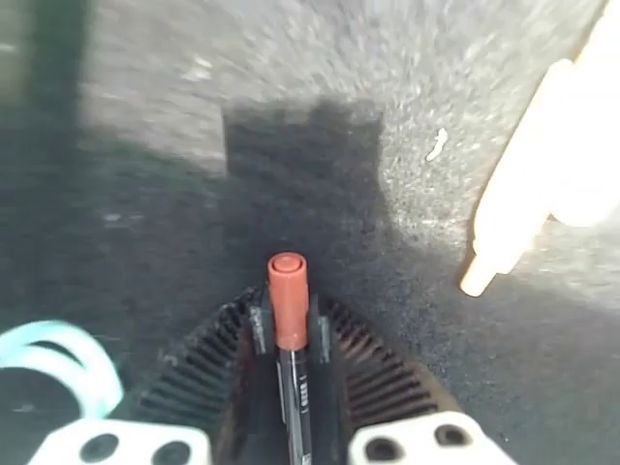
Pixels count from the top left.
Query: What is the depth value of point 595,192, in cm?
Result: 11.2
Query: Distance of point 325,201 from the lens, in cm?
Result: 11.5
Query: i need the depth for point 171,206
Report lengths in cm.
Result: 11.7
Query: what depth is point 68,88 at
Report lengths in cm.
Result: 10.1
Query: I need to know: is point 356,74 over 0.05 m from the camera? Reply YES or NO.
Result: YES
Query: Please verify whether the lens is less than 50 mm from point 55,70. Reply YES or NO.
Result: NO
